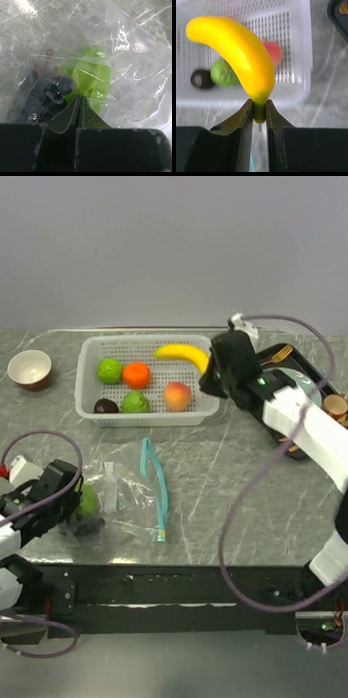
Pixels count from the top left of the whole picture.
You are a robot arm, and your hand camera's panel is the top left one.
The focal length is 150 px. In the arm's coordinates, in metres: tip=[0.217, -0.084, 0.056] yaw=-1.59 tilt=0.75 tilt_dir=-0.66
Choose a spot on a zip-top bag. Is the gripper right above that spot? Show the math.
Zip-top bag: pixel (145, 68)
Going straight down, the gripper lands at: (74, 93)
Offset right in the picture ≈ 0.146 m
Offset up in the picture ≈ 0.006 m
Picture right, in the arm's axes = (cos(yaw), sin(yaw)) = (cos(-1.59), sin(-1.59)) = (-0.019, -1.000)
Picture up, in the arm's axes = (-sin(yaw), cos(yaw)) = (1.000, -0.019)
Move = offset right × picture right + offset up × picture up = 0.146 × (-0.019, -1.000) + 0.006 × (1.000, -0.019) = (0.003, -0.146) m
New position = tip + move = (0.217, -0.084) + (0.003, -0.146) = (0.220, -0.230) m
Distance to move = √(0.003² + (-0.146)²) = 0.146 m
Lined up (within 0.02 m)? 0.146 ≥ 0.02, so no
